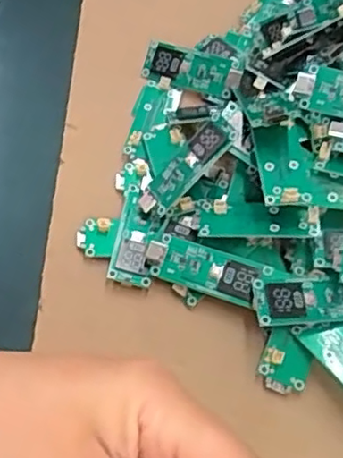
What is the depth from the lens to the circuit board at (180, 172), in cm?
26.8
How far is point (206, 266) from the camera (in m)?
0.257
